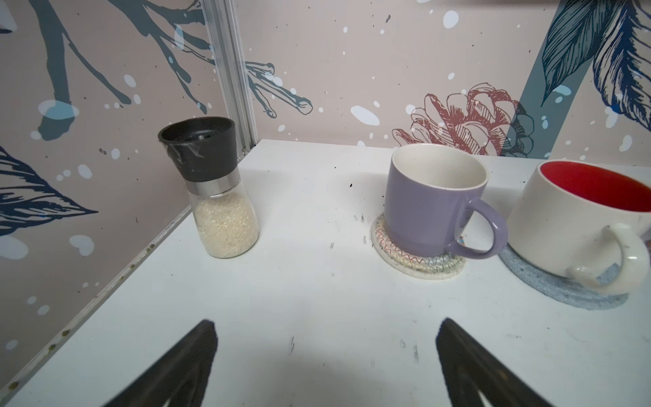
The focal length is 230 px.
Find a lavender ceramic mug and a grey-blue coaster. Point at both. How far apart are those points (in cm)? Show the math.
Lavender ceramic mug: at (421, 231), depth: about 21.9 cm
Grey-blue coaster: at (561, 289), depth: about 21.4 cm
Gap across the image: about 13.9 cm
Depth gap = 21.9 - 21.4 = 0.5 cm
Total distance = sqrt(gap across the image^2 + depth gap^2) = sqrt(13.9^2 + 0.5^2) = 13.9 cm
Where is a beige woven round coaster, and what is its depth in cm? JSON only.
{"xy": [439, 267], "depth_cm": 23.4}
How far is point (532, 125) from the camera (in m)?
0.436
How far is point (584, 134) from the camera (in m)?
0.427
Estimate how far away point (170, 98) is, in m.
0.348
